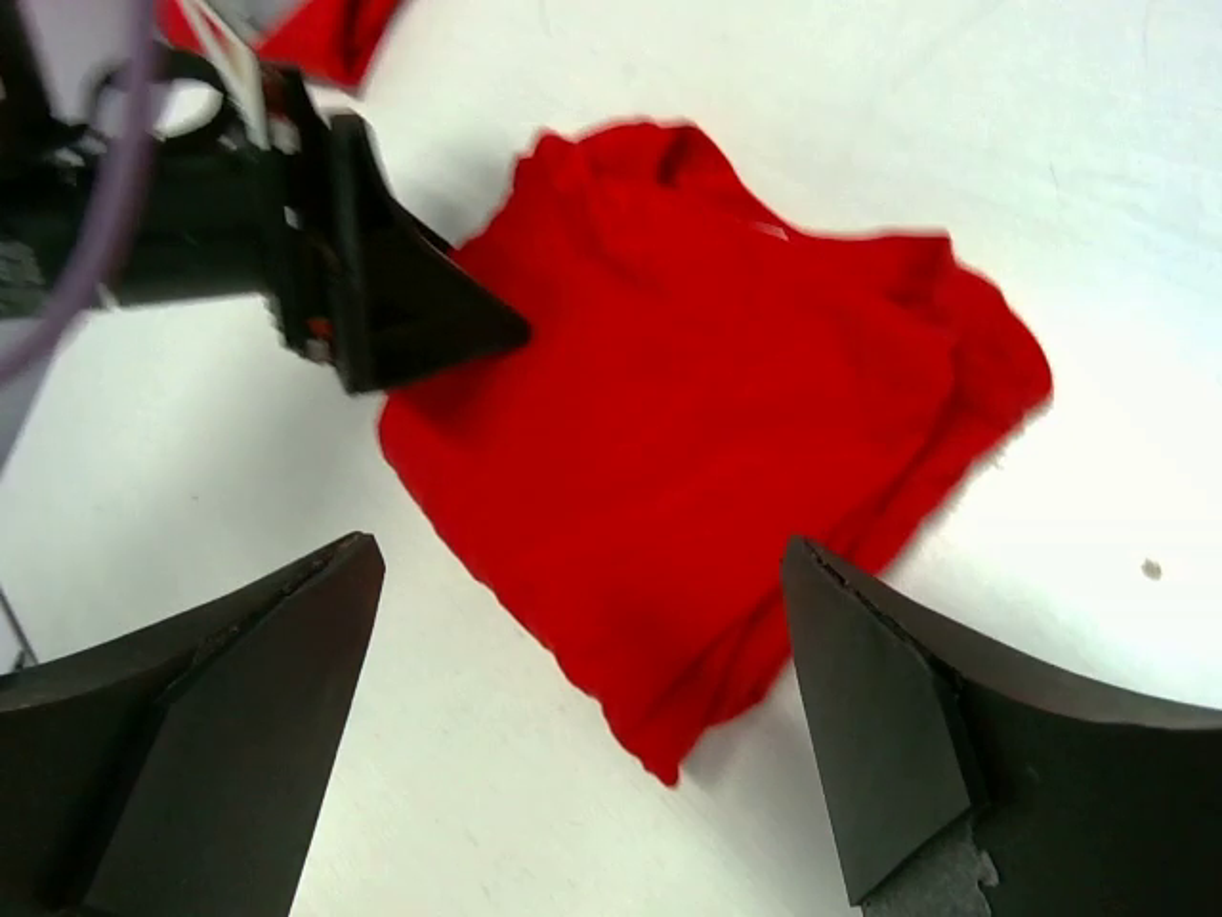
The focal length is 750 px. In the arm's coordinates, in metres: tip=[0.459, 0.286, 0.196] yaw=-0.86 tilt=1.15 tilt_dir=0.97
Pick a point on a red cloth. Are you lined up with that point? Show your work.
Red cloth: pixel (736, 383)
Spot straight below the gripper: (808, 589)
Error right in the picture ~ -0.019 m
Error up in the picture ~ 0.081 m
Picture right, in the arm's axes = (cos(yaw), sin(yaw)) = (cos(-0.86), sin(-0.86)) = (0.652, -0.758)
Picture up, in the arm's axes = (-sin(yaw), cos(yaw)) = (0.758, 0.652)
Move = error right * picture right + error up * picture up = -0.019 * (0.652, -0.758) + 0.081 * (0.758, 0.652) = (0.049, 0.067) m
New position = tip + move = (0.459, 0.286) + (0.049, 0.067) = (0.508, 0.353) m
Length of the move = sqrt(0.049**2 + 0.067**2) = 0.083 m
Lined up (within 0.02 m)? 0.083 >= 0.02, so no
